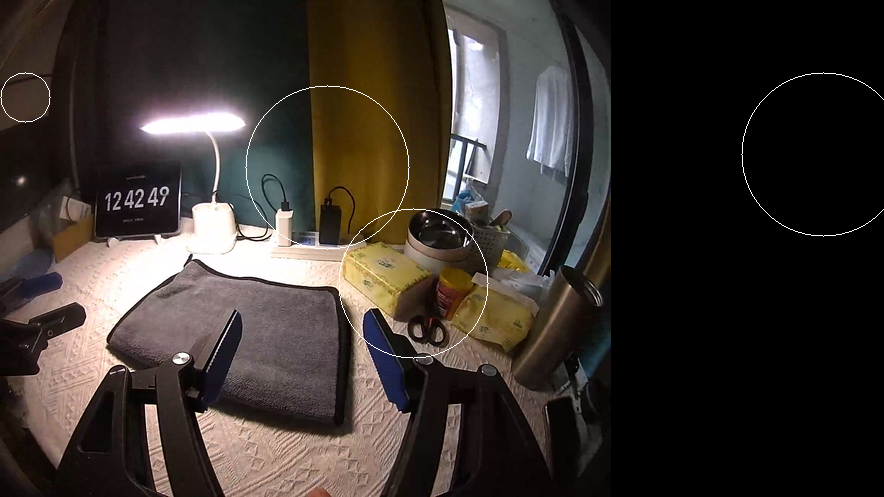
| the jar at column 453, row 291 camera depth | 10.9 inches |
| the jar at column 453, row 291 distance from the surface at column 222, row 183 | 18.8 inches |
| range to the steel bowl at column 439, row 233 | 14.2 inches |
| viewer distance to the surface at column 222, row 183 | 18.7 inches |
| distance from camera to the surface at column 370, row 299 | 13.2 inches |
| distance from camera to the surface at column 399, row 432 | 6.3 inches |
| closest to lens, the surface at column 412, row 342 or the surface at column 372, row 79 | the surface at column 412, row 342 |
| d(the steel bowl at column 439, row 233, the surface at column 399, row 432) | 12.6 inches |
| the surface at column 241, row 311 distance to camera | 11.8 inches |
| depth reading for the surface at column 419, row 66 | 10.7 inches |
